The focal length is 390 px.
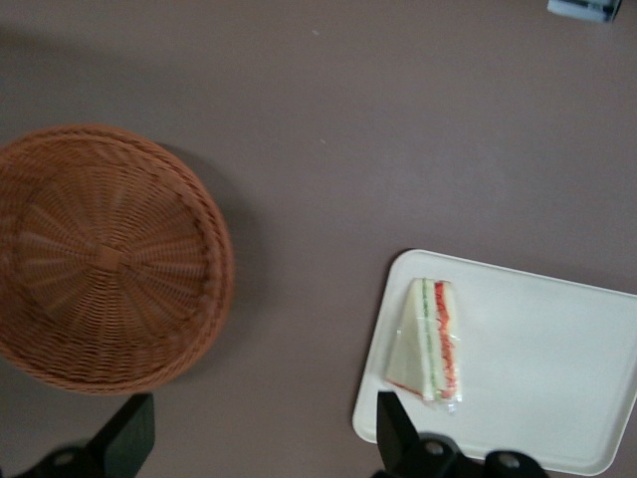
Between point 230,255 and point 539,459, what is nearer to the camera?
point 230,255

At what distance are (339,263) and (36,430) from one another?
0.432m

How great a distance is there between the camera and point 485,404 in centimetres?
51.2

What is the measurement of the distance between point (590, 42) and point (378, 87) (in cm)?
25.9

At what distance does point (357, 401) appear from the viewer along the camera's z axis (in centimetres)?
50.0

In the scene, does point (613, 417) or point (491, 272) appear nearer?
point (491, 272)

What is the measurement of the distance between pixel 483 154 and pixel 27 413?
644mm

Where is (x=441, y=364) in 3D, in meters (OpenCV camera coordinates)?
(0.132, 0.133, 0.422)

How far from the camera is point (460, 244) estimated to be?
48.2 cm

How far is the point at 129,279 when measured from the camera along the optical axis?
0.448 m

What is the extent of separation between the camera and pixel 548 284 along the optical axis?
1.624 ft

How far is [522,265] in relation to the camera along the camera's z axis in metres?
0.490

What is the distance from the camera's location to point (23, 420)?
0.477 m

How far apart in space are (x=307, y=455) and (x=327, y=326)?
0.593 feet

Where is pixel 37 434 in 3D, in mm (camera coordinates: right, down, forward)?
(-355, 238, 481)

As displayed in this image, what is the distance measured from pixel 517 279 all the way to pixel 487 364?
0.390ft

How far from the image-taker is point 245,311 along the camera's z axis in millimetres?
476

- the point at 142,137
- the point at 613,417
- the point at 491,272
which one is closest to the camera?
the point at 142,137

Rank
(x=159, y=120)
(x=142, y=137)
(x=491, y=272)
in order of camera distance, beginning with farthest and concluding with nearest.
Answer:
(x=491, y=272) → (x=159, y=120) → (x=142, y=137)

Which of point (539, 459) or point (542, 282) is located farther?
point (539, 459)

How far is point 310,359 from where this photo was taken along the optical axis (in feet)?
1.611

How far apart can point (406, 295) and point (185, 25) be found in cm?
40.5

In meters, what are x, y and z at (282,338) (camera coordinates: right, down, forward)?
(-0.049, 0.118, 0.485)
